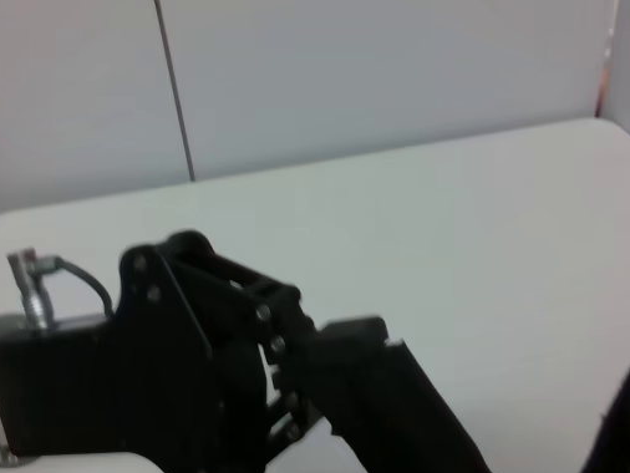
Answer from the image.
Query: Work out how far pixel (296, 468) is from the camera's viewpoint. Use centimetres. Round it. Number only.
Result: 41
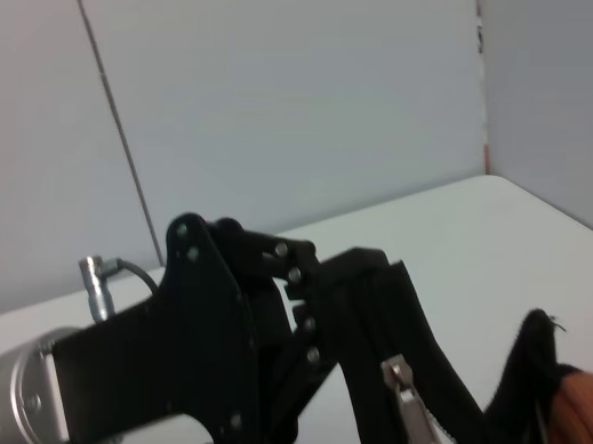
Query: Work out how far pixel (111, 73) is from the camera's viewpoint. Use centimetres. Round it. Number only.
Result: 65
